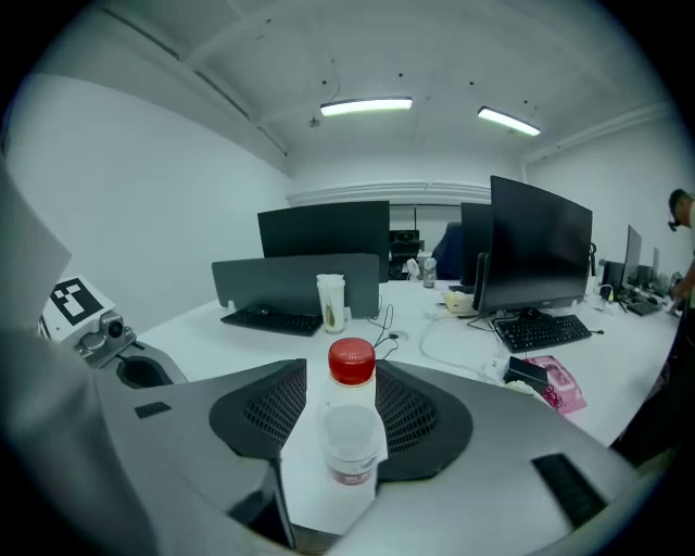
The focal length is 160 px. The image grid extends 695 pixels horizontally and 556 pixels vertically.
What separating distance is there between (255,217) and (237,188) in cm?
49.4

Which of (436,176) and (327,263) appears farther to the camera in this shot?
(436,176)

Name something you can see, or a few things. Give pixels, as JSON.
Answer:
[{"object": "bottle", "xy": [351, 431]}]

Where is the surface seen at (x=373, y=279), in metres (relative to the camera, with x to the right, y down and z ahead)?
(0.099, 0.005, 0.575)

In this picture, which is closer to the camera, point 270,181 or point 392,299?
point 392,299

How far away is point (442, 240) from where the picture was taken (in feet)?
3.695

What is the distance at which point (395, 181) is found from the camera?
2.542 m

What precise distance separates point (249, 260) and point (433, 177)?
3259 mm

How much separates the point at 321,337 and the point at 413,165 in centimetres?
328.9

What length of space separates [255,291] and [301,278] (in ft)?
0.787

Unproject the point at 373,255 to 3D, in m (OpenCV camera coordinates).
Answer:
(0.097, -0.078, 0.558)

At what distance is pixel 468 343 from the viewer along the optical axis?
0.409m

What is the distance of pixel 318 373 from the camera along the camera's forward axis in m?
0.366

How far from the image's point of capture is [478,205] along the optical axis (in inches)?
21.92

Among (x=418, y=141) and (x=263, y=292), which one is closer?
(x=263, y=292)

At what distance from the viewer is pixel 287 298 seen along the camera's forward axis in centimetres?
65.0

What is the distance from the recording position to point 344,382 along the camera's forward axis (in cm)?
9.8

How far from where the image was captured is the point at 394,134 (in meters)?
2.414
